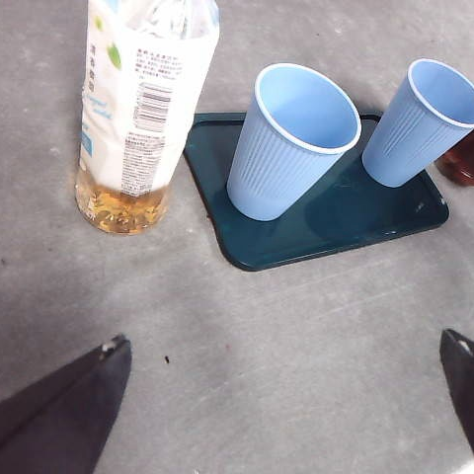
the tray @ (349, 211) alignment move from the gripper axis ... Right 0.060m; down 0.058m.
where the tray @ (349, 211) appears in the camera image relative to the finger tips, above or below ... Above.
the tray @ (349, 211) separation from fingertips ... 0.324m.
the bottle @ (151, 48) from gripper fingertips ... 0.155m.
